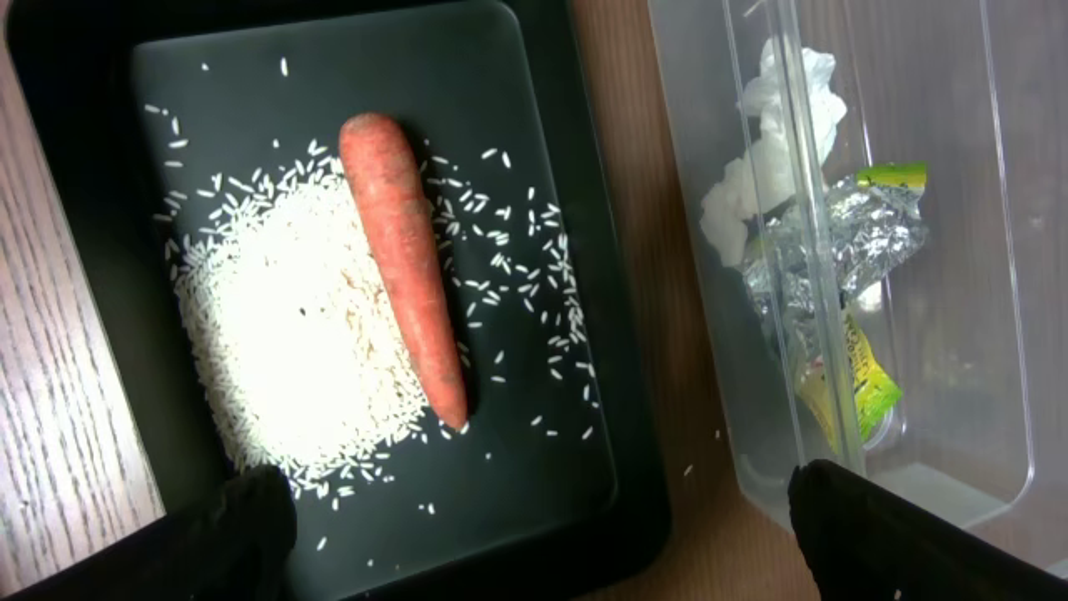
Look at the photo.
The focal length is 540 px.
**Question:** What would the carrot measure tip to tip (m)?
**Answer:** approx. 0.137 metres

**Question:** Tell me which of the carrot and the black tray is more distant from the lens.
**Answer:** the black tray

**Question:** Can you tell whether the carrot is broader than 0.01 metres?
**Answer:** yes

